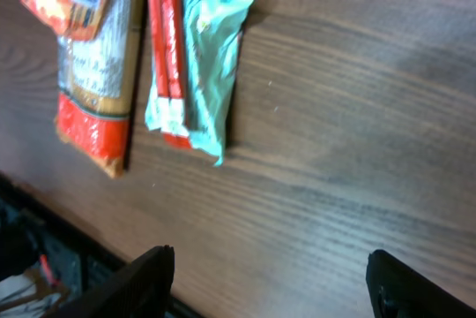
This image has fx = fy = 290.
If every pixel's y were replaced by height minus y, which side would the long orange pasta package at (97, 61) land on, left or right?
left
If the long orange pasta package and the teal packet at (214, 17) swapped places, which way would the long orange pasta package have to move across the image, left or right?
right
